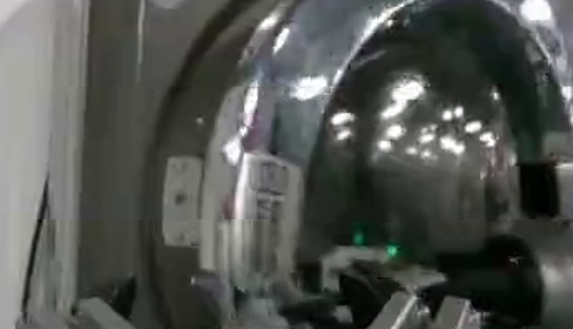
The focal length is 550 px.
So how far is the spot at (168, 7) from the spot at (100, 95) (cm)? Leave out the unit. 10.4
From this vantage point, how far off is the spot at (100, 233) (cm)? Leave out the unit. 49.7
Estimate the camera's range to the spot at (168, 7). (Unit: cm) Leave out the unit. 50.1
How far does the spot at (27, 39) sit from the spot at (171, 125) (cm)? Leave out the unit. 80.9
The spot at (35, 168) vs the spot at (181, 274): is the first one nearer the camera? no
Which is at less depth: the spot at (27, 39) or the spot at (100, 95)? spot at (100, 95)
